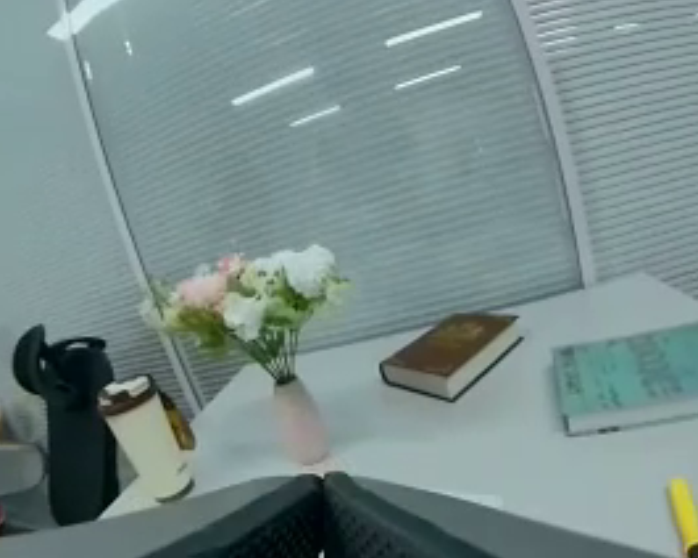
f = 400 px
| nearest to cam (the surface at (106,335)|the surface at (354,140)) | surface at (354,140) |
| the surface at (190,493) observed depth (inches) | 21.4 |
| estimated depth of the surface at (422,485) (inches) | 17.5 |
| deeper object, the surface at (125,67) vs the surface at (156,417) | surface at (125,67) |
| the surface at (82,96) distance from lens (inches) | 37.5 |
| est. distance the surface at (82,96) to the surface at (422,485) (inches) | 49.7 |
